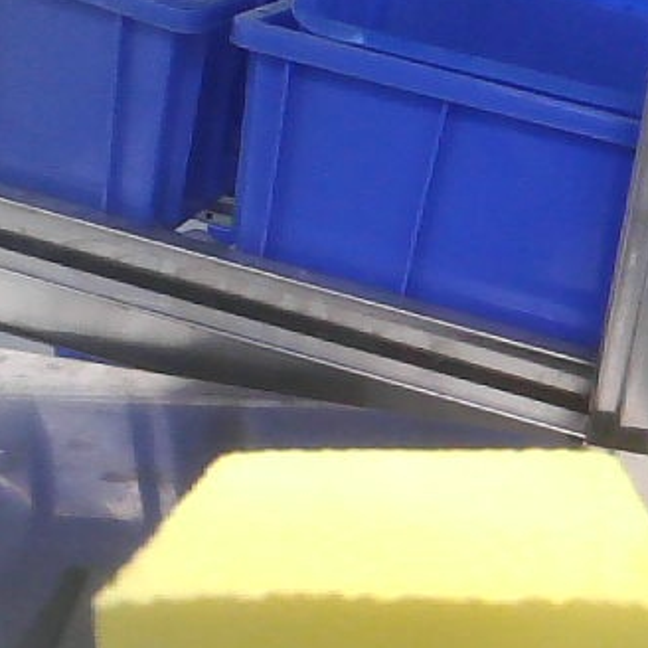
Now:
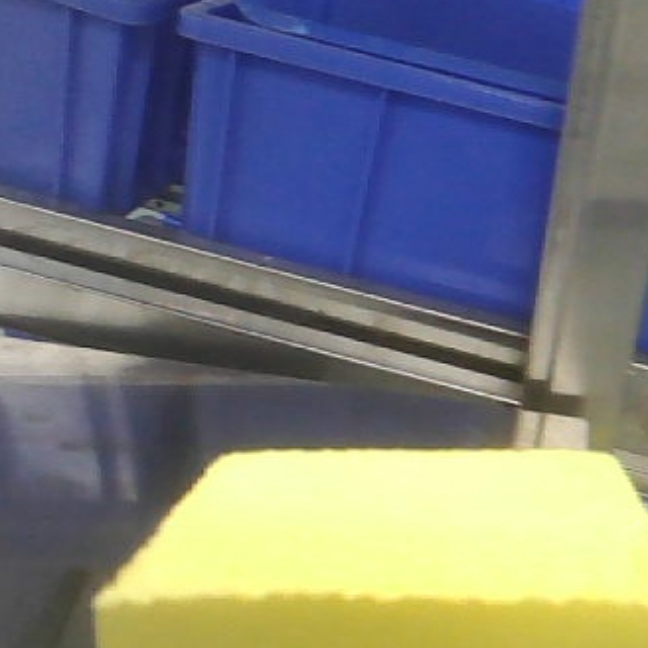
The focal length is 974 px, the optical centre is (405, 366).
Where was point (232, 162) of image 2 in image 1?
[285, 177]
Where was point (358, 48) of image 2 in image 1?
[420, 58]
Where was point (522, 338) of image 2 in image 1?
[589, 366]
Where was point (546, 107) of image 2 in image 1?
[616, 122]
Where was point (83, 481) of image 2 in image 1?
[126, 513]
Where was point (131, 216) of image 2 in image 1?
[181, 230]
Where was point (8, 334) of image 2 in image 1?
[56, 353]
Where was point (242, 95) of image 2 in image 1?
[297, 107]
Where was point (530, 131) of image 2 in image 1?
[599, 147]
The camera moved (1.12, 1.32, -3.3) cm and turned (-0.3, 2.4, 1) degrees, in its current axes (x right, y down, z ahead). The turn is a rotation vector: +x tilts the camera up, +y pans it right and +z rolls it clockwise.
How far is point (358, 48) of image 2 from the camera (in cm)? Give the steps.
In image 1: (420, 58)
Lens distortion: small
With the camera's turn undone = (420, 58) rotated by (0.3, -2.4, -1) degrees = (374, 52)
Shift in x = 374 - 358 = 16 px
Pixels from centre = 374 - 405 = -31 px
Depth = (focal length × move right - pixels from centre × move ahead) / shift = (974 × 1.12 - (-31) × (-3.3)) / 16 = (1090.88 - 102.3) / 16 = 988.58 / 16 = 61.8 cm
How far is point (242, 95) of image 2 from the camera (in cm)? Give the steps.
In image 1: (297, 107)
Lens distortion: small
With the camera's turn undone = (297, 107) rotated by (0.3, -2.4, -1) degrees = (251, 102)
Shift in x = 251 - 242 = 9 px, too small to triangulate
Depth by eye ≈ 65.1 cm
